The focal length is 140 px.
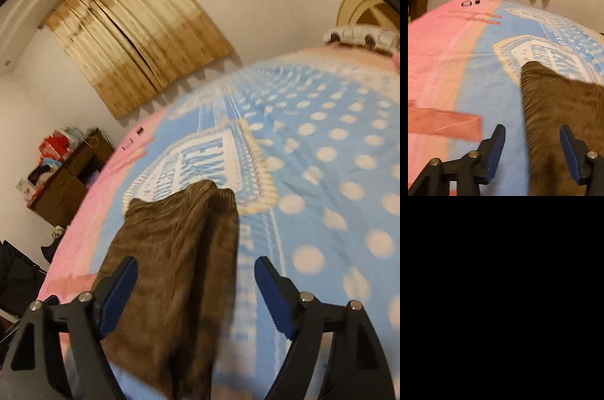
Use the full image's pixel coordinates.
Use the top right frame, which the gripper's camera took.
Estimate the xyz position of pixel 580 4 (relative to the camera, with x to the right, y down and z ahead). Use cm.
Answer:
(109.3, -148.8, 156.1)

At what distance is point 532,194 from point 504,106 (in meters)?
0.147

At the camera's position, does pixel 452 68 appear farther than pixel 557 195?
Yes

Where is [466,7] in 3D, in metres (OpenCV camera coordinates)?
(-0.241, -0.487, 0.622)

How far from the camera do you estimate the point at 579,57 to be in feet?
1.505

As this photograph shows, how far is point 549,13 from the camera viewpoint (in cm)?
102.7

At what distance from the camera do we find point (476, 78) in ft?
0.858

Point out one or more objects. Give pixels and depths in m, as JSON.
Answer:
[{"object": "folded brown sweater", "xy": [566, 117], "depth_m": 0.202}, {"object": "blue-and-pink bedspread", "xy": [418, 63], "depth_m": 0.249}]

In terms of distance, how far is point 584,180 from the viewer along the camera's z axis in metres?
0.057

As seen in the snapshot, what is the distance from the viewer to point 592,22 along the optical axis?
1.743m

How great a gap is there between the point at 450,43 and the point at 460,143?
267 millimetres

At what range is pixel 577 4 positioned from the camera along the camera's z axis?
1.571 meters

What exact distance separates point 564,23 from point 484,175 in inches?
42.60

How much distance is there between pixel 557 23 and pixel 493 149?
940 mm

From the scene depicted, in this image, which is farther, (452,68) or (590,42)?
(590,42)

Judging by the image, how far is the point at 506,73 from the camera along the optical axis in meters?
0.292

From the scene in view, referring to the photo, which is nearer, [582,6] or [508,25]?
[508,25]

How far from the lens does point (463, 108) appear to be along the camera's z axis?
21.2 cm
